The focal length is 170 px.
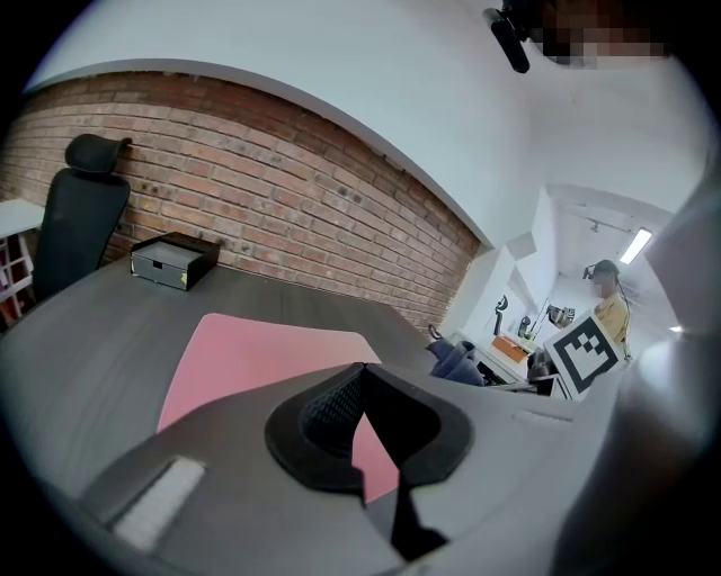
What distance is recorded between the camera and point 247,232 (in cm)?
56.4

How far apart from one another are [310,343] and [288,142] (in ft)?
2.324

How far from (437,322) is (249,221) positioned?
1423 millimetres

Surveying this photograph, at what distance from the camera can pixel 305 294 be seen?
0.667 m

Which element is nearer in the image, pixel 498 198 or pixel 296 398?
pixel 296 398

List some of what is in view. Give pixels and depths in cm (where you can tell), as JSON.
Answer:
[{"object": "black office chair", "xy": [73, 226]}, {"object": "cloth", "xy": [456, 363], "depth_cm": 17.4}]

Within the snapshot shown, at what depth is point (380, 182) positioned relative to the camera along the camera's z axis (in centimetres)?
71.0

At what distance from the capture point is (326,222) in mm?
682

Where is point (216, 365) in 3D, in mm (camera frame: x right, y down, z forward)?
(-255, 144, 224)

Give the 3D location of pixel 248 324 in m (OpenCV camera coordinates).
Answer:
(-0.276, 0.101, 0.357)

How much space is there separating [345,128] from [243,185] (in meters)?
0.462

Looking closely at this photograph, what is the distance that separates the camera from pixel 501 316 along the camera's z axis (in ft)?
5.236

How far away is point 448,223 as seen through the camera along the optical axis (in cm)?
97.9

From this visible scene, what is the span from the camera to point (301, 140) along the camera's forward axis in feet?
1.691

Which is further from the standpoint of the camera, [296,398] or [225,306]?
[225,306]

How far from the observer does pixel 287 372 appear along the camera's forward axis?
11.49 inches

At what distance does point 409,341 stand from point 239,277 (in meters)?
0.697

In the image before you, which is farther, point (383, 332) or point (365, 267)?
point (365, 267)
